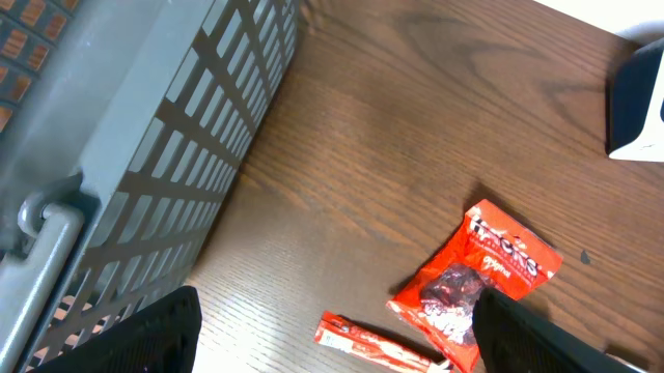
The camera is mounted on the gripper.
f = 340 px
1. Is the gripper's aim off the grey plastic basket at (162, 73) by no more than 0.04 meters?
no
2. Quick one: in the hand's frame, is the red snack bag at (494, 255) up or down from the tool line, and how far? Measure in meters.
down by 0.145 meters
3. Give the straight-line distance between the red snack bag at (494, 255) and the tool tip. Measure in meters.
0.305 meters
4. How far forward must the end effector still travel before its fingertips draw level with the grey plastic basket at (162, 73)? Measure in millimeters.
56 millimeters
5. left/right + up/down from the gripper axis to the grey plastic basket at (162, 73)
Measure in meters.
left by 0.062 meters; up by 0.056 meters
